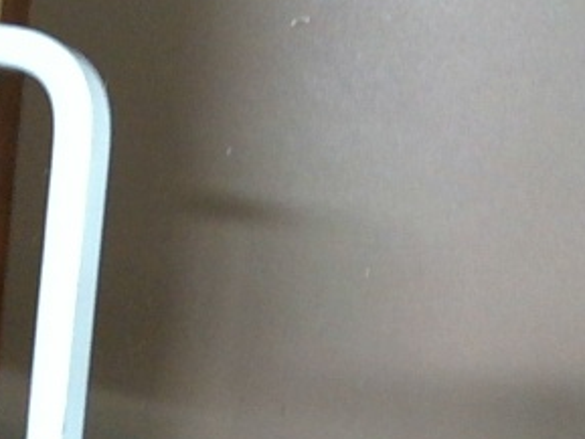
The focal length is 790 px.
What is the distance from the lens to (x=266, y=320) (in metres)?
0.298

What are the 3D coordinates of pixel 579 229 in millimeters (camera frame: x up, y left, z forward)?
(-4, -102, 276)

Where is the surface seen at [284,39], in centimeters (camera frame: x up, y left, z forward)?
(6.7, 0.3, 29.2)

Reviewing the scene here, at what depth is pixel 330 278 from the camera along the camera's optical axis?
11.53 inches

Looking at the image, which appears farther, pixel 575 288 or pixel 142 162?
pixel 142 162

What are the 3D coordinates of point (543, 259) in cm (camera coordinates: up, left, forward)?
(-1.4, -9.0, 27.9)

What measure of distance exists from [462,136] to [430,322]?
6.9 centimetres

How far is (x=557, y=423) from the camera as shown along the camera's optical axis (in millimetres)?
281

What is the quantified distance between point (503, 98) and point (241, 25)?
0.100 m

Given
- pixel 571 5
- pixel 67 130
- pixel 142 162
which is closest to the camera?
pixel 67 130

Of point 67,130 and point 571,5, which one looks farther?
point 571,5

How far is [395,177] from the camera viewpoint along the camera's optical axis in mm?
287

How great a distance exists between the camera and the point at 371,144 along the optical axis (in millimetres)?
288

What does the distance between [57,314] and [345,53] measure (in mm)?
175

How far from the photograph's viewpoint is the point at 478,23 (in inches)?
10.99

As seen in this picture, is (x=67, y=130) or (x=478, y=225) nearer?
(x=67, y=130)

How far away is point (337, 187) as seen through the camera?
0.291 m

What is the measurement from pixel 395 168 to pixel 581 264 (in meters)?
0.074

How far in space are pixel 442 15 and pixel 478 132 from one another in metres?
0.044

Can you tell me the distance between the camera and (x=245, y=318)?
29.9cm

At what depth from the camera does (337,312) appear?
0.293 metres

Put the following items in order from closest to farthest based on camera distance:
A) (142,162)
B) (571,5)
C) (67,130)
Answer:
(67,130)
(571,5)
(142,162)
